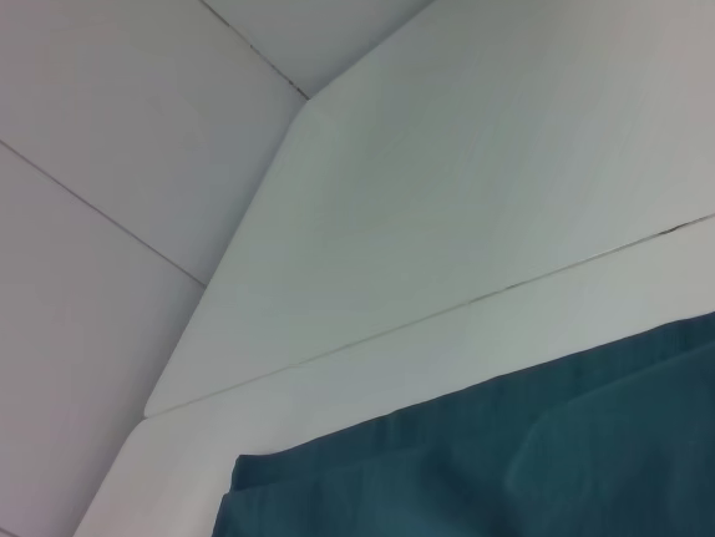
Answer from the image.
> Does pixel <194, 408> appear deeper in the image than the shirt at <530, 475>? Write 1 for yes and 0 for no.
1
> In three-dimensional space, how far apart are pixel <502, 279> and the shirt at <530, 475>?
Measured point to point, pixel <502, 279> and the shirt at <530, 475> are 15.6 cm apart.
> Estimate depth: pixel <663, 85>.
Pixel <663, 85> appears at a camera distance of 49.4 cm.
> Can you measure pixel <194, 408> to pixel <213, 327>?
A string stretched from pixel <194, 408> to pixel <213, 327> would measure 13.6 cm.
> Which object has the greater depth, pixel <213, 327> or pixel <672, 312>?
Measured from the camera, the farther of pixel <213, 327> and pixel <672, 312> is pixel <213, 327>.
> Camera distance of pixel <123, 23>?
From the viewpoint of this photo, pixel <123, 23> is 103.8 cm away.
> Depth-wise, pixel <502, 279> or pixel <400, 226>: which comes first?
Between pixel <502, 279> and pixel <400, 226>, the one closer to the camera is pixel <502, 279>.
